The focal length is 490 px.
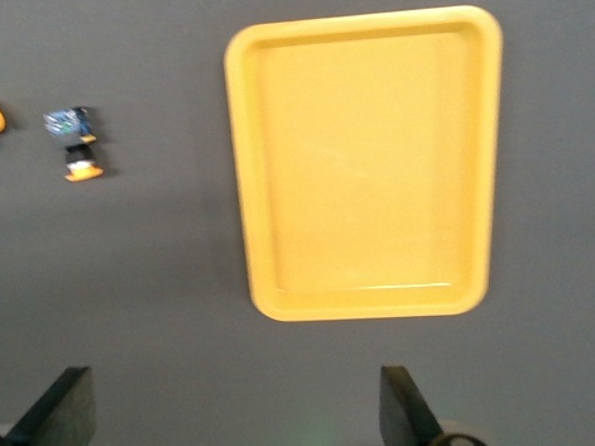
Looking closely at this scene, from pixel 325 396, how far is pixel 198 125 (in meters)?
0.39

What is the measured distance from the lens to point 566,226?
0.57 meters

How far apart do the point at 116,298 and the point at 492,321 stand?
469 millimetres

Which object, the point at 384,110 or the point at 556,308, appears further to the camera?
the point at 556,308

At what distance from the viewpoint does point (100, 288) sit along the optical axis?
0.61 metres

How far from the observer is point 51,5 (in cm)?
48.9

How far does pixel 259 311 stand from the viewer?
2.023 feet

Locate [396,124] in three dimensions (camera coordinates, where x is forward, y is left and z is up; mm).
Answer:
(528, -104, 105)

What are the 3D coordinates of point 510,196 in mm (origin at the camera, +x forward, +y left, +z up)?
(558, -235, 30)

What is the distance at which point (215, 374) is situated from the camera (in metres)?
0.65

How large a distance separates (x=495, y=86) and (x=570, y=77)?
88 mm

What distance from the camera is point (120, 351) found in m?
0.64

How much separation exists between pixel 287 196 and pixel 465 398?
361mm

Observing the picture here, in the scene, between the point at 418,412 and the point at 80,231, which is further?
the point at 80,231

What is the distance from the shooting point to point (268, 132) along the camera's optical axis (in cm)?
53.1

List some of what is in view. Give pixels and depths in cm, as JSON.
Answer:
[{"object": "yellow tray", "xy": [365, 158], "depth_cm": 54.1}]

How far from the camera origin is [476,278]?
0.57 m

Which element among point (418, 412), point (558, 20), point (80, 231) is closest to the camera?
point (418, 412)
